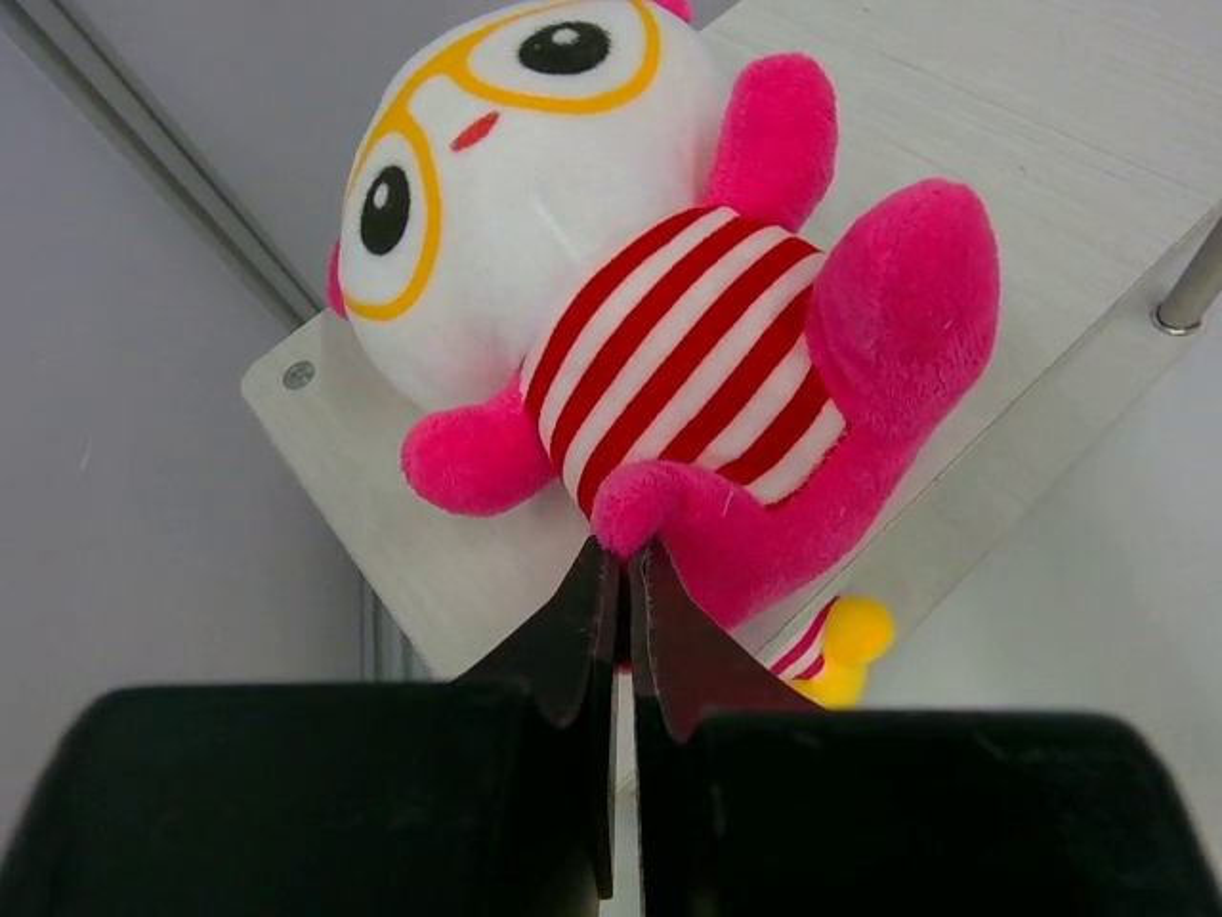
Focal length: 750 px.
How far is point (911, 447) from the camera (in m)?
0.158
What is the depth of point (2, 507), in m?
0.348
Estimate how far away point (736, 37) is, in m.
0.306
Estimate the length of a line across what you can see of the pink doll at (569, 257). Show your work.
Actual size ≈ 15.3 cm
Opposite edges: (356, 159), (934, 425)
Apparent size = sqrt((934 - 356)^2 + (425 - 159)^2) = 636 px
